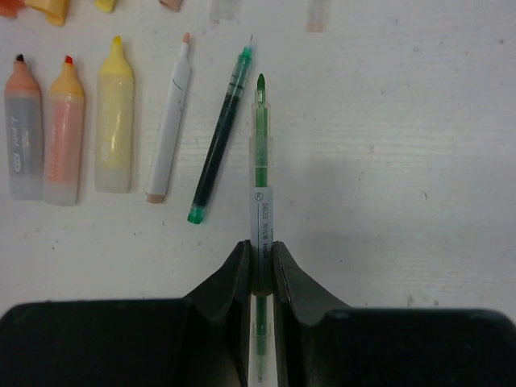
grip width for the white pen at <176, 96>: 0.5 in
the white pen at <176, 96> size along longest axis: 4.4 in
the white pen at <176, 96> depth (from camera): 7.9 in
